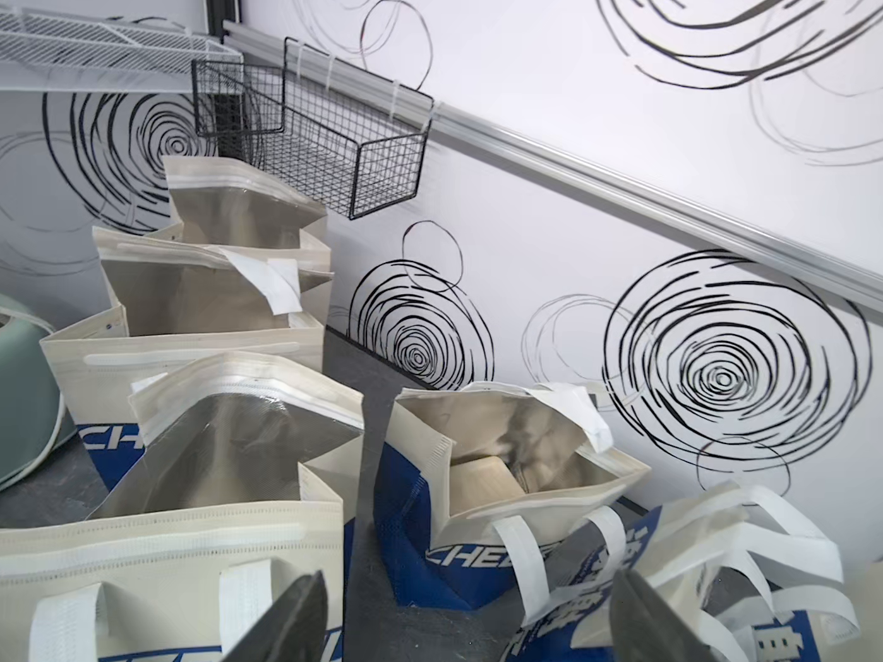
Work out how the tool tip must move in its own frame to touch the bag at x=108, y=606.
left: 0.196 metres; down: 0.130 metres; forward: 0.083 metres
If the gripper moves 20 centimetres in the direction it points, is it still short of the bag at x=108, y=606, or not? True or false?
false
